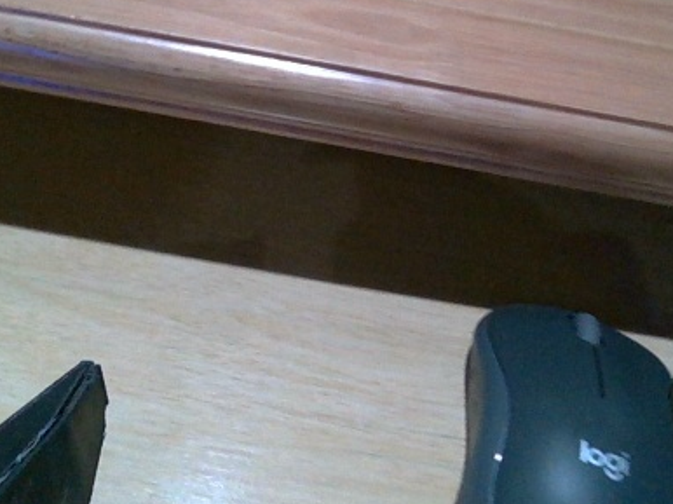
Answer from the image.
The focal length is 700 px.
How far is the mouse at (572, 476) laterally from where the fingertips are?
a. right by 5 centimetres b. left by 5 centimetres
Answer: a. right by 5 centimetres
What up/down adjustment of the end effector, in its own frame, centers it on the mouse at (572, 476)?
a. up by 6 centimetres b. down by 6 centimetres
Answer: b. down by 6 centimetres
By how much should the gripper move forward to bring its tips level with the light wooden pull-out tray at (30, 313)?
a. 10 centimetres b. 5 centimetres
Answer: a. 10 centimetres
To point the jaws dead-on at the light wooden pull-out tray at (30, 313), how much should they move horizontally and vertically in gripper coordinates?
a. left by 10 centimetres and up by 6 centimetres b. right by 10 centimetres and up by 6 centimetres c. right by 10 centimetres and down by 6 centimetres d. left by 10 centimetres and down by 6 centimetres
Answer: d. left by 10 centimetres and down by 6 centimetres
